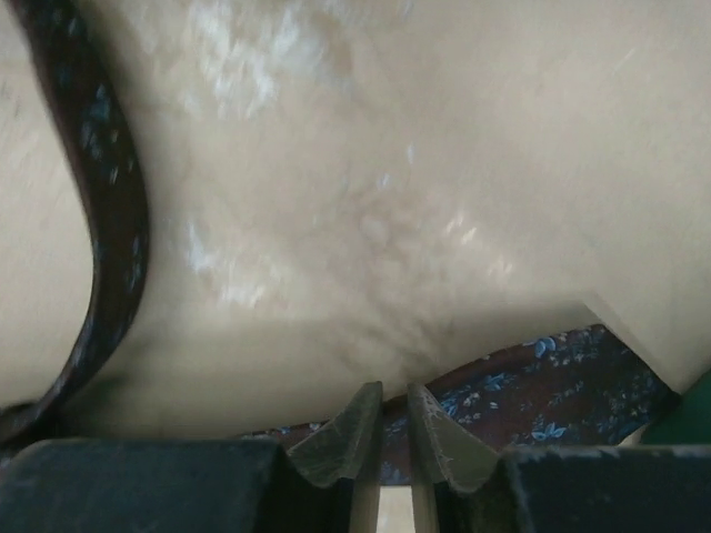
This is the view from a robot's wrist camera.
Input: What's the camera depth reading for the surface at (40,36)? Round it.
Output: 15 cm.
Input: Find the distance between the surface at (10,243) and the surface at (596,433). Round it.
Output: 23 cm.
Input: From this vantage point, how far off is the surface at (10,243)? Round it.
Output: 18 cm.
Input: How far back from the lens is the surface at (683,32)? Round it.
Output: 15 cm.
